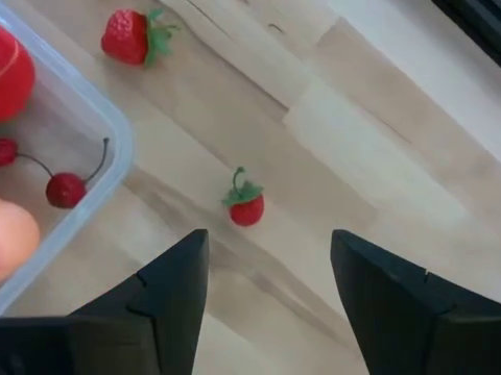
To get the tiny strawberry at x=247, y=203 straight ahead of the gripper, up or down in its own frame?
Go down.
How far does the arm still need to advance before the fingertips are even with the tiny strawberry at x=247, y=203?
Still 11.3 centimetres.
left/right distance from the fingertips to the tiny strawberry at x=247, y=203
Maybe 1.1 centimetres left.
